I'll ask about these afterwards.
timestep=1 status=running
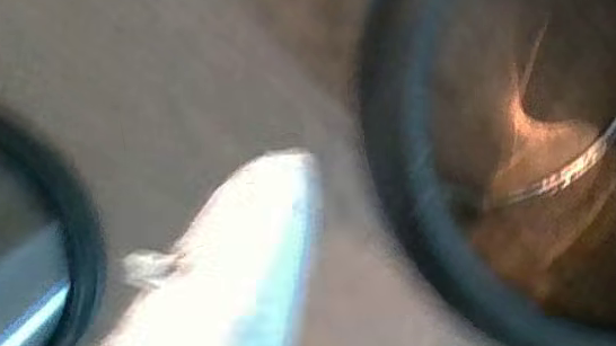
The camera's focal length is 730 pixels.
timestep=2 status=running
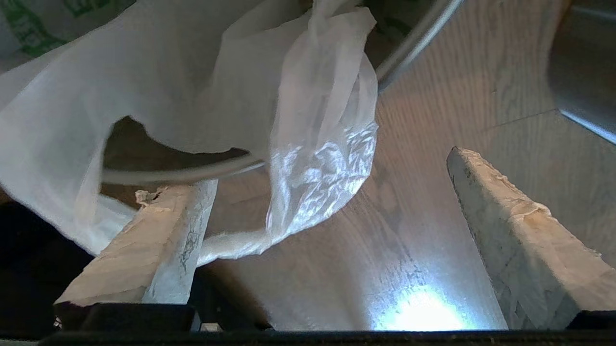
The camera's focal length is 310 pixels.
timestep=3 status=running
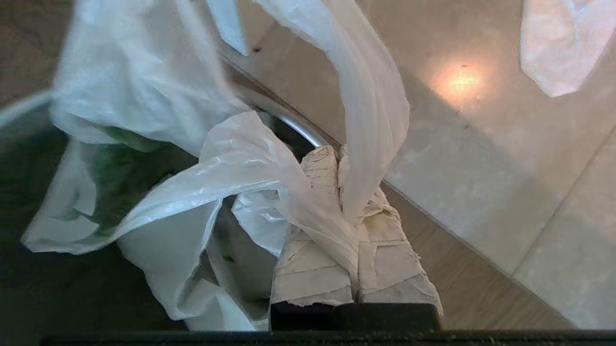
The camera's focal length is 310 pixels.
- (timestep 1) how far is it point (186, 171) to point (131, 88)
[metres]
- roughly 0.069 metres
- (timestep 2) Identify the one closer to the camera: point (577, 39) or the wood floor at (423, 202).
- point (577, 39)
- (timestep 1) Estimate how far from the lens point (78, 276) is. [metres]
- roughly 0.572 metres
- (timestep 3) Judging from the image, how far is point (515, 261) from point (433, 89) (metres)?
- roughly 0.324 metres
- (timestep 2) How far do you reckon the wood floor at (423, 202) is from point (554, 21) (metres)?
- roughly 0.281 metres
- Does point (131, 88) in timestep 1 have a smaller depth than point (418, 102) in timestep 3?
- no
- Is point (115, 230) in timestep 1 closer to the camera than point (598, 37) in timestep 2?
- no
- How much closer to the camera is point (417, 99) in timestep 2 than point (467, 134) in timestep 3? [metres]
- 0.078 metres
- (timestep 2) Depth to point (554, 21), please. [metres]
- roughly 0.349 metres
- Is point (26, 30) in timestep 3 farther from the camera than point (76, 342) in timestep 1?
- no
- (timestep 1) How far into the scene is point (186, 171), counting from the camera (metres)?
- roughly 0.564 metres
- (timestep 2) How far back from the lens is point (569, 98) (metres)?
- roughly 0.365 metres
